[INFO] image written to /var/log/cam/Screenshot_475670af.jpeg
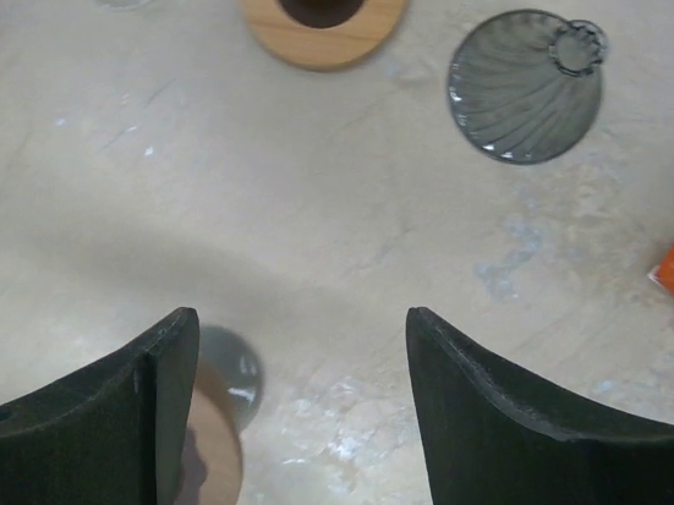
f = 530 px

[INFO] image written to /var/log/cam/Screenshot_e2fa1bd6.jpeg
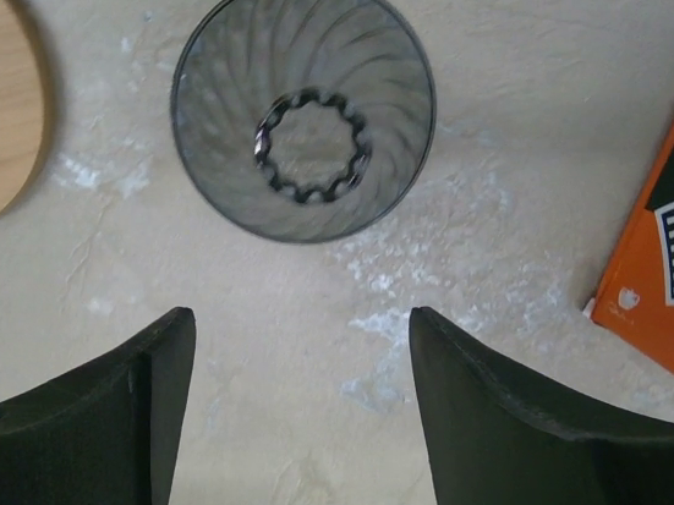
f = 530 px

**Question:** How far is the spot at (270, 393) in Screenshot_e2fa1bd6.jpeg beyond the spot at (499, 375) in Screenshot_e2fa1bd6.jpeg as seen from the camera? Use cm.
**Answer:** Around 17.0cm, I think.

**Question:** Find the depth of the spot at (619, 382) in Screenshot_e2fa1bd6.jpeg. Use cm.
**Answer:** 27.8cm from the camera.

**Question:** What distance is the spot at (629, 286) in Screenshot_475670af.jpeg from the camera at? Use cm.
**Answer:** The camera is 39.4cm from the spot at (629, 286) in Screenshot_475670af.jpeg.

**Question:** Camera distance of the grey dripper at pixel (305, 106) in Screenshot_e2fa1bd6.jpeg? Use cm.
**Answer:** It's 13.9cm away.

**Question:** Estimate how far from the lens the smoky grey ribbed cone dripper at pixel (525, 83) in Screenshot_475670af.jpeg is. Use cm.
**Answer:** About 38.6cm from the camera.

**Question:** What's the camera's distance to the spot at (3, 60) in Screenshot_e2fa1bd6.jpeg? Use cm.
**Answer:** Maybe 19.4cm.

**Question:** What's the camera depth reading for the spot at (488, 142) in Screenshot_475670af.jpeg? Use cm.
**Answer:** The camera is 38.6cm from the spot at (488, 142) in Screenshot_475670af.jpeg.

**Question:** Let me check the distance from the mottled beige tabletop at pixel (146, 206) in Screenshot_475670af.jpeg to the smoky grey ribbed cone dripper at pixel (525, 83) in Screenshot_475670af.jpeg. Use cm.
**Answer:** They're about 28.8cm apart.

